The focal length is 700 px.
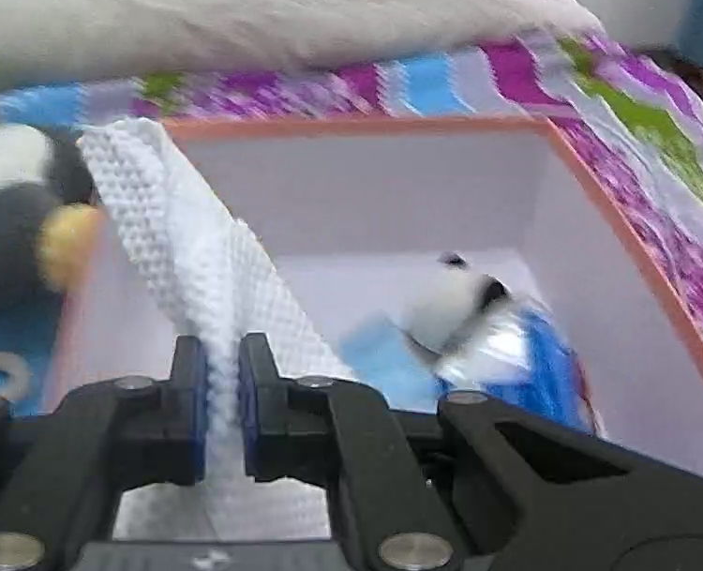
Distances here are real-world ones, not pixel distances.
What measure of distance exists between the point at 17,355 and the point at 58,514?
0.40 meters

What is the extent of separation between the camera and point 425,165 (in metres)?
0.49

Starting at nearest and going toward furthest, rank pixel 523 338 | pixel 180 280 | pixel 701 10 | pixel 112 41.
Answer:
pixel 180 280 → pixel 523 338 → pixel 112 41 → pixel 701 10

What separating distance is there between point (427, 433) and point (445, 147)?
1.345 feet

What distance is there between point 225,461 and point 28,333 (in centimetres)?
36.2

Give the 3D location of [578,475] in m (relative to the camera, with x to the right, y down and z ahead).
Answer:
(0.029, 0.024, 0.081)

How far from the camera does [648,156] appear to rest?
2.210ft

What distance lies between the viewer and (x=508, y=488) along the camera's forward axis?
0.07m

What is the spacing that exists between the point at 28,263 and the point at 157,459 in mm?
333

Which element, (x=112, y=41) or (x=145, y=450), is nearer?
(x=145, y=450)

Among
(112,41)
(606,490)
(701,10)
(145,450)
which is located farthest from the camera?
(701,10)

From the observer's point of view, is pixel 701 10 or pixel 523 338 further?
pixel 701 10

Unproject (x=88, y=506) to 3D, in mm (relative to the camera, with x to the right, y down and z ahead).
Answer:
(-27, 24, 68)

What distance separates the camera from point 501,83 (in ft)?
2.49

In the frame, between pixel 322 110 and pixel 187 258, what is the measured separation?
0.53 metres

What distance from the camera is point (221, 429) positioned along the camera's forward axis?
13.0 centimetres

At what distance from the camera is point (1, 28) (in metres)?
0.59

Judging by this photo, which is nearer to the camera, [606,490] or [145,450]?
[606,490]

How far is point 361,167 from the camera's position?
1.584ft

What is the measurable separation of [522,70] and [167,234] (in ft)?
2.34

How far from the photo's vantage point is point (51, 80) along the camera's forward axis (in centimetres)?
61.6

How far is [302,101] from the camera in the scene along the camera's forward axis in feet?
2.14

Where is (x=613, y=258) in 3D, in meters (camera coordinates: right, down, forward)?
(0.161, -0.012, 0.406)
